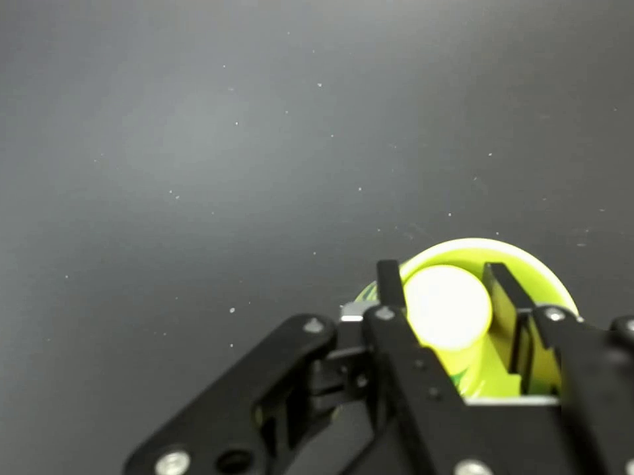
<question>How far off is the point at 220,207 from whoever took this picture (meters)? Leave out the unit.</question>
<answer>0.280</answer>
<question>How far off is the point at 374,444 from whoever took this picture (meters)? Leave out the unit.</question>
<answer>0.085</answer>
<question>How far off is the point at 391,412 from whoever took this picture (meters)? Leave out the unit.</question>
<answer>0.098</answer>
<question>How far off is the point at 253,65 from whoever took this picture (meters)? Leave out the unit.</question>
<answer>0.299</answer>
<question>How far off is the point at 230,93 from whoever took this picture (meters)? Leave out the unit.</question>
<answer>0.293</answer>
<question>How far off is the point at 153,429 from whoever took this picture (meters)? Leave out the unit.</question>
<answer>0.255</answer>
